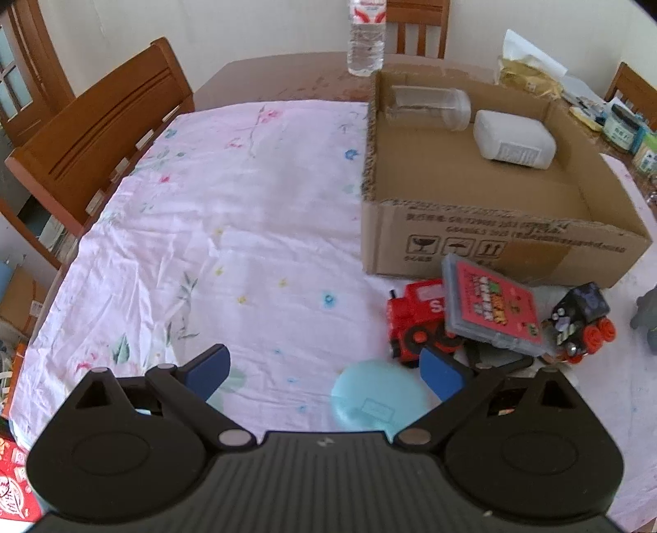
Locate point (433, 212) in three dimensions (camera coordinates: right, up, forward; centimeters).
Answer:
(6.1, 3.5, 16.4)

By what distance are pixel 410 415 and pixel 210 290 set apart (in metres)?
0.17

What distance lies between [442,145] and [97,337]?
399 millimetres

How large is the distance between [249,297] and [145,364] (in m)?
0.10

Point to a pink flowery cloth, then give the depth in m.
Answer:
[230, 228], 0.263 m

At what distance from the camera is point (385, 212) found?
16.9cm

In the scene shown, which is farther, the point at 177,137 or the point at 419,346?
the point at 177,137

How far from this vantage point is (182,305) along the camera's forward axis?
0.22 meters

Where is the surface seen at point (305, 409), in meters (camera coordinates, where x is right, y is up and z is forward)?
(-0.012, -0.086, 0.181)

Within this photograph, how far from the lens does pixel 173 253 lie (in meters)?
0.25

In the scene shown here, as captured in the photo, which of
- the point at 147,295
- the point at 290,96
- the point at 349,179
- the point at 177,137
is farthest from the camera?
the point at 290,96

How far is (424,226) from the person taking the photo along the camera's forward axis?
0.17m

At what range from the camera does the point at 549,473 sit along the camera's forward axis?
38 millimetres

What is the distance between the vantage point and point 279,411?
0.18 m

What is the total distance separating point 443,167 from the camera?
0.902 ft

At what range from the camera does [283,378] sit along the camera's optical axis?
19.4cm

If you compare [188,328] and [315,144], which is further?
[315,144]

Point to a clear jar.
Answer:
(428, 107)

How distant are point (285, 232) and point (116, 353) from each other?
0.591ft
